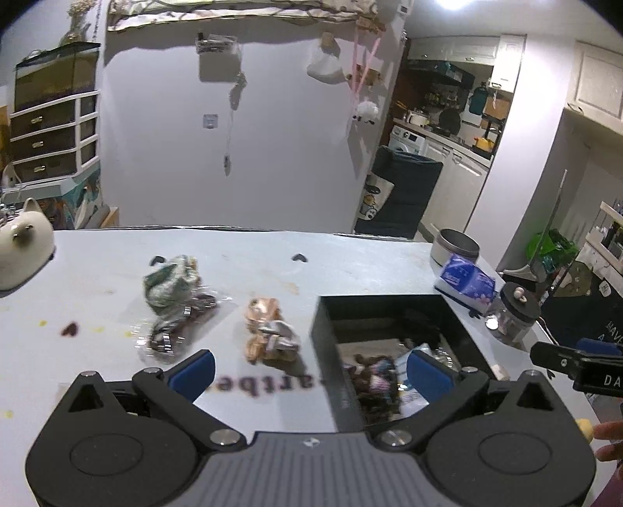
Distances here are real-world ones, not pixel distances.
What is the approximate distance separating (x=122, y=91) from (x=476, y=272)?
127.1 centimetres

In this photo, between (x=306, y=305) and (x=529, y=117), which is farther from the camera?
(x=529, y=117)

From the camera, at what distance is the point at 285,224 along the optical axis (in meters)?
1.265

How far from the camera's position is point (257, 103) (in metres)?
0.914

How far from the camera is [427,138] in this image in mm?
2296

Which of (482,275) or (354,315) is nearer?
(354,315)

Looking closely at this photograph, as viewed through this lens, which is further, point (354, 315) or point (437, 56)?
point (437, 56)

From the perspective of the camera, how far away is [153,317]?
0.365 meters

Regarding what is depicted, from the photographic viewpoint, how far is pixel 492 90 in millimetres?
1479

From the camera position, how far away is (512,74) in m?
1.218

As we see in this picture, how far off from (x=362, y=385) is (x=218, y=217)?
106.9 centimetres

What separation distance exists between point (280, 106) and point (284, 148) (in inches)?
6.91

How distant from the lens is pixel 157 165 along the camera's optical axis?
3.204 feet

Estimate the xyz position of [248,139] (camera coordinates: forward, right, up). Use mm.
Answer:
(999, -239, 559)

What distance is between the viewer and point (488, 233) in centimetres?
169.6

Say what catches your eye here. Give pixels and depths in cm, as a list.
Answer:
- bagged dark scrunchie [175,329]: 33.3 cm
- green patterned scrunchie [168,280]: 36.8 cm
- black open box [325,335]: 33.5 cm

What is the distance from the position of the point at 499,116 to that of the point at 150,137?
2.207 meters

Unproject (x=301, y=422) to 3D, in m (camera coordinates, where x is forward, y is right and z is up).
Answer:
(0.297, -0.010, -0.152)
